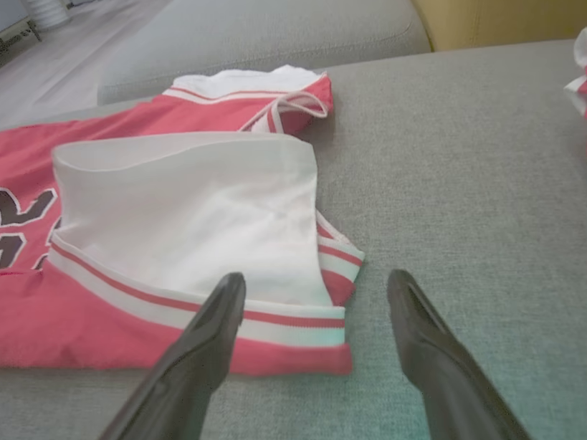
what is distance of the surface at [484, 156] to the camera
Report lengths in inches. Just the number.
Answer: 8.2
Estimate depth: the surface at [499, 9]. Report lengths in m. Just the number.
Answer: 0.426
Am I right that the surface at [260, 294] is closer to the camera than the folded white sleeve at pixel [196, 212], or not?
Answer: yes
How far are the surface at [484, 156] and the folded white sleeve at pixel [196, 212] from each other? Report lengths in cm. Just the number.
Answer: 16.8
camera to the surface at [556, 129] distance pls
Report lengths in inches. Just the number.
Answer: 8.5
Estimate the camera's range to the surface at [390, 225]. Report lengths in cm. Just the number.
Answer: 18.4
